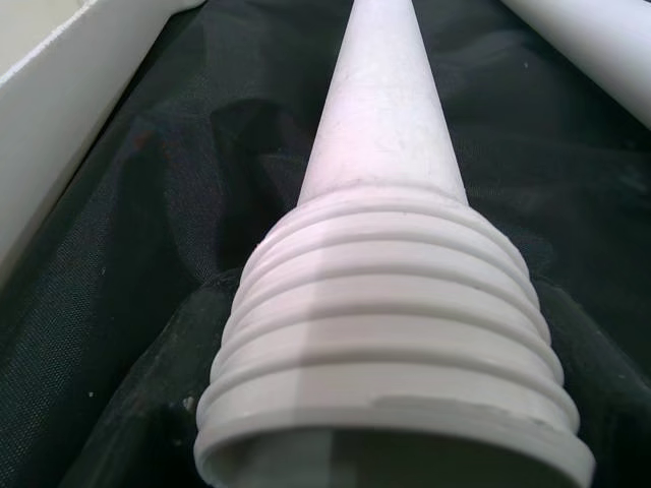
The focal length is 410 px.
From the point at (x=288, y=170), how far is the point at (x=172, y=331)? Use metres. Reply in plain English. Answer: The distance separating the point at (x=288, y=170) and the point at (x=172, y=331) is roughly 0.071 m.
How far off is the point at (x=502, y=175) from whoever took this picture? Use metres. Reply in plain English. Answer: The scene depth at the point at (x=502, y=175) is 0.128 m.
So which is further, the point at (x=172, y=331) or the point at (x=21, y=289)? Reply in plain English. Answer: As for the point at (x=172, y=331) and the point at (x=21, y=289), the farther away is the point at (x=21, y=289).
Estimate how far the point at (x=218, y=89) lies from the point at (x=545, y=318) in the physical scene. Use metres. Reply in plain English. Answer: In the real scene, the point at (x=545, y=318) and the point at (x=218, y=89) are separated by 0.126 m, point to point.
